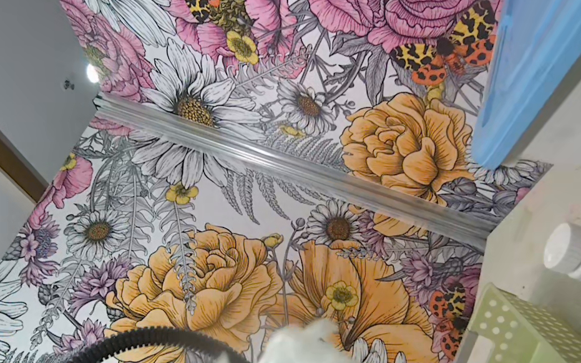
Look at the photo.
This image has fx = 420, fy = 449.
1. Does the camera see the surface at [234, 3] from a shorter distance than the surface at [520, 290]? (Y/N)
N
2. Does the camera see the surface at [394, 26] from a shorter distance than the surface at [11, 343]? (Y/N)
Y
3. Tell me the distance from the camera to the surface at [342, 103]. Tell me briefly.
I'd say 0.794 m.
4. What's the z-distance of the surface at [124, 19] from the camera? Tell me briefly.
It's about 0.875 m away.
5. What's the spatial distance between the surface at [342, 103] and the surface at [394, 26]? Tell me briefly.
The distance is about 0.175 m.
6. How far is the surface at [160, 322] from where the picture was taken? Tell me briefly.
The surface at [160, 322] sits about 0.800 m away.
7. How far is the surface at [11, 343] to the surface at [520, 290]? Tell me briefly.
Just about 0.915 m.
